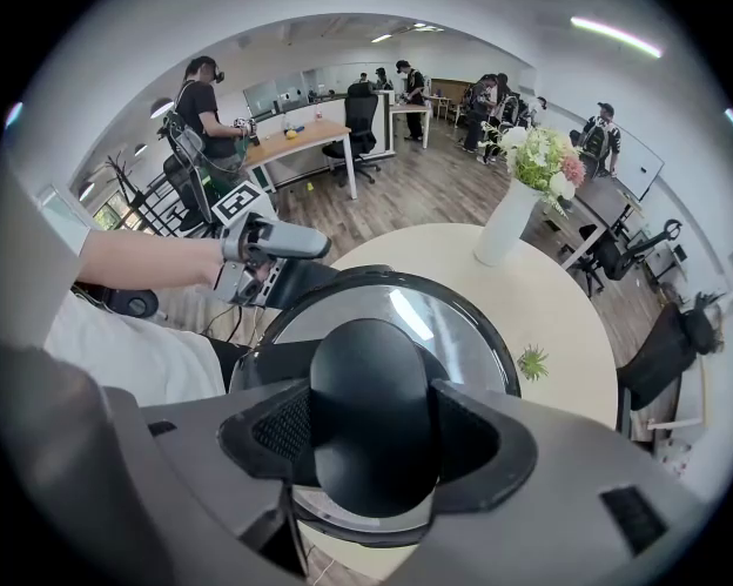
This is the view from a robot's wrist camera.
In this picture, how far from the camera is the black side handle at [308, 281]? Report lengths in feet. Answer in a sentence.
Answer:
Relative to the camera, the black side handle at [308, 281] sits at a depth of 0.8 ft.
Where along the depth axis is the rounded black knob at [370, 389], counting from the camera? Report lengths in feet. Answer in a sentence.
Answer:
The depth of the rounded black knob at [370, 389] is 0.3 ft.
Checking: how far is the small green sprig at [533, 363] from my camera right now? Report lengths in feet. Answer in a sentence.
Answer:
The small green sprig at [533, 363] lies at roughly 0.8 ft from the camera.
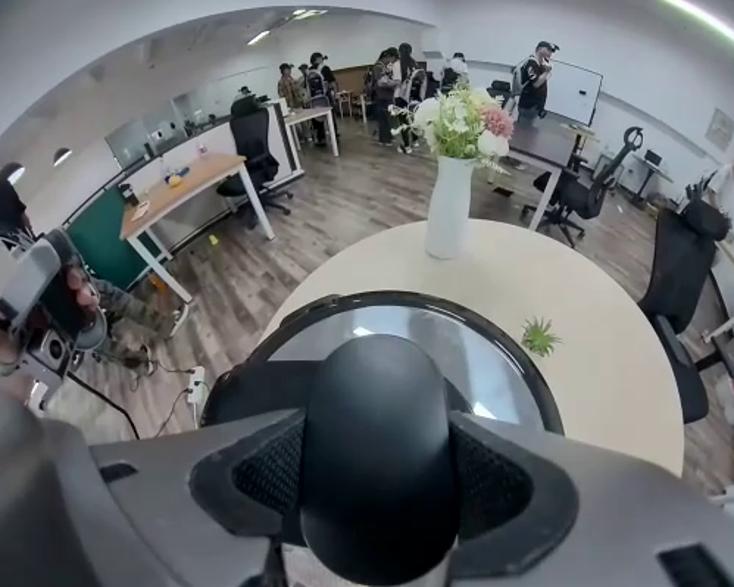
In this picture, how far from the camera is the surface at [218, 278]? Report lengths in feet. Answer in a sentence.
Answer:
Relative to the camera, the surface at [218, 278] sits at a depth of 5.7 ft.
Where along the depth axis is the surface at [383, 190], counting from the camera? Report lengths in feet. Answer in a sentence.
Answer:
The depth of the surface at [383, 190] is 7.6 ft.
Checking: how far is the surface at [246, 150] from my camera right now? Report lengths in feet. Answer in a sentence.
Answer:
The surface at [246, 150] lies at roughly 6.4 ft from the camera.
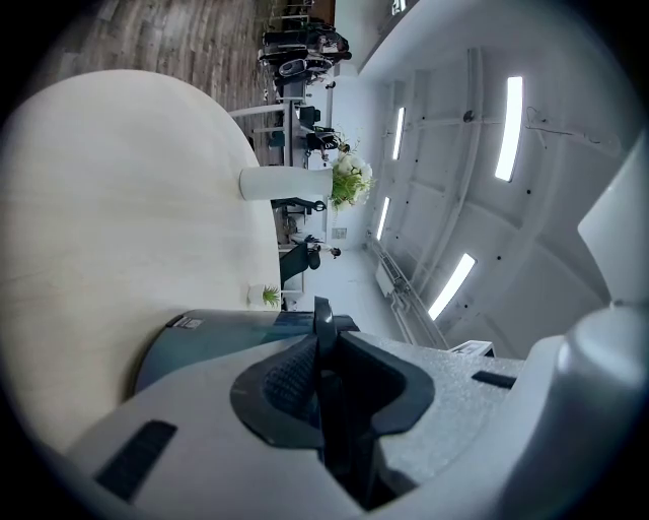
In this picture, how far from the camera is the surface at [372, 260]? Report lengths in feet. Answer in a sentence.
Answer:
Relative to the camera, the surface at [372, 260] sits at a depth of 18.2 ft.
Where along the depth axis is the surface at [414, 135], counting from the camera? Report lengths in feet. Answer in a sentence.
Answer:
The depth of the surface at [414, 135] is 9.4 ft.
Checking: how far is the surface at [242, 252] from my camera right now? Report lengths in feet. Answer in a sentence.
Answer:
The surface at [242, 252] lies at roughly 1.2 ft from the camera.
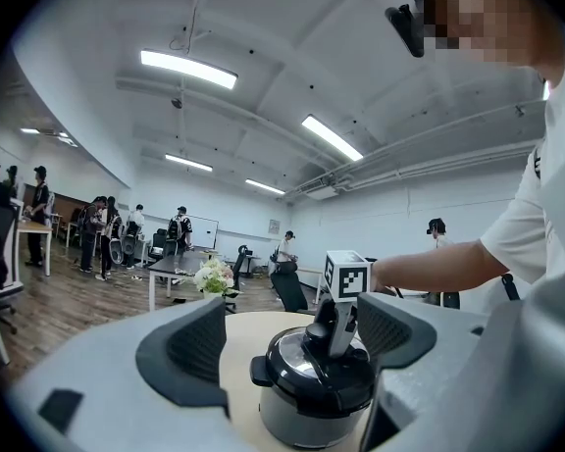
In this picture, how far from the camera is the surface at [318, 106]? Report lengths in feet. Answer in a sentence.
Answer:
Relative to the camera, the surface at [318, 106] sits at a depth of 7.2 ft.
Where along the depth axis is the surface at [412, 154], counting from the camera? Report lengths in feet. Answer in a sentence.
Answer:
The depth of the surface at [412, 154] is 7.6 ft.
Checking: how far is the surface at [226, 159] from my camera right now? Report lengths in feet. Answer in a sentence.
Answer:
The surface at [226, 159] lies at roughly 13.0 ft from the camera.
